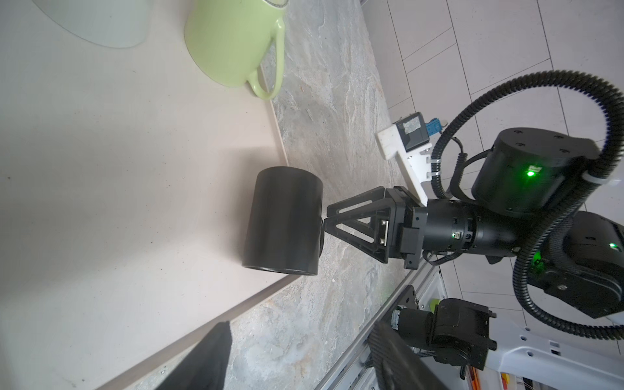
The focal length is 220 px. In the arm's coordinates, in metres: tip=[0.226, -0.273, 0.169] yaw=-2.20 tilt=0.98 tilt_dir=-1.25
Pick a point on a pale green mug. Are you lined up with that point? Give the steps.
Pale green mug: at (232, 29)
Spot straight below the gripper: (188, 302)
Gap right in the picture ~ -0.011 m (measured in the arm's xy plane; from this camera angle, the point appears right of the landing spot)
Gap up in the picture ~ 0.238 m
Picture right, in the arm's axes = (cos(yaw), sin(yaw)) = (cos(-2.20), sin(-2.20)) = (-0.589, -0.808)
Picture up, in the arm's axes = (-sin(yaw), cos(yaw)) = (0.808, -0.589)
Move = gap right * picture right + gap up * picture up = -0.011 * (-0.589, -0.808) + 0.238 * (0.808, -0.589) = (0.199, -0.131) m
Target = tip + move = (0.226, -0.273) + (0.199, -0.131) = (0.425, -0.404) m
Length of the move = sqrt(0.199**2 + (-0.131)**2) = 0.238 m
Lined up (within 0.02 m)? 0.238 >= 0.02, so no
